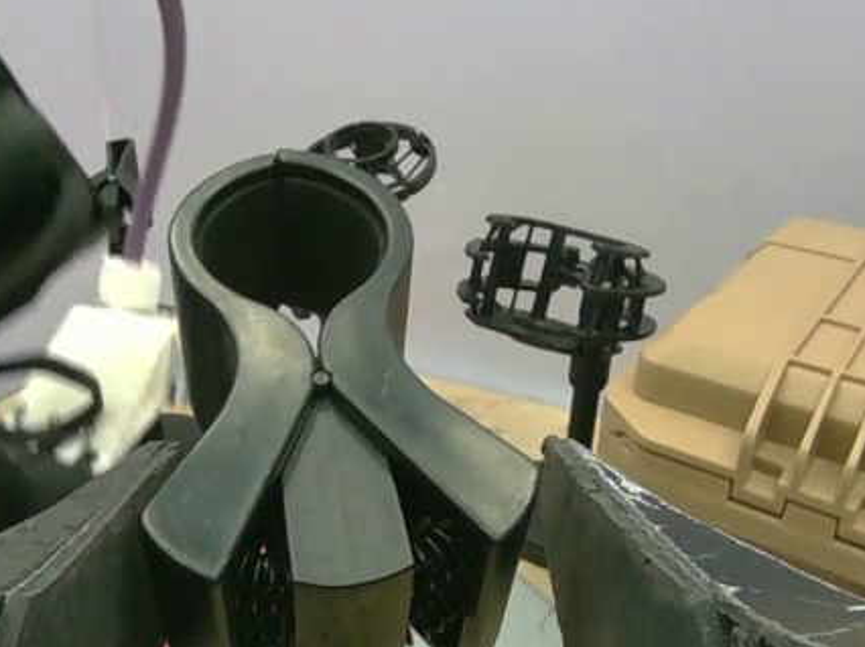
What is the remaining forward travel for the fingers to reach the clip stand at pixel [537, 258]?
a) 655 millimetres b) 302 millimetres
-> b
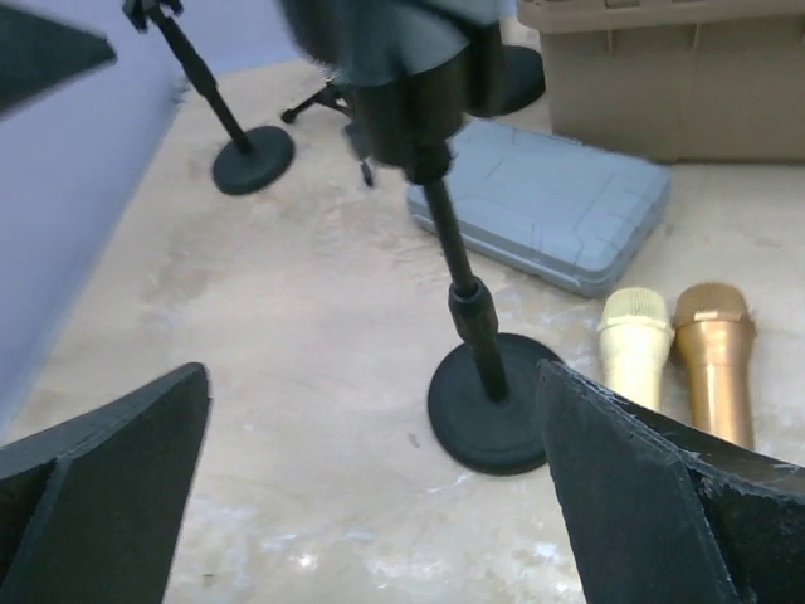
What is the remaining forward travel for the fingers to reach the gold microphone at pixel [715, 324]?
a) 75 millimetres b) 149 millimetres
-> b
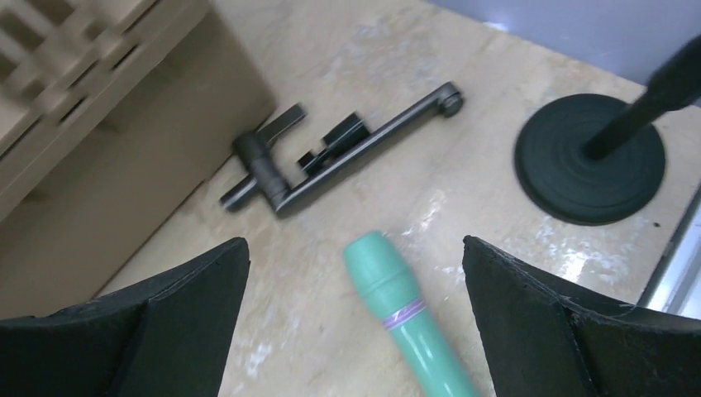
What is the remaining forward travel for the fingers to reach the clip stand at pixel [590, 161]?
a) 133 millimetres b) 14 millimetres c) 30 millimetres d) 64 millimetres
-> a
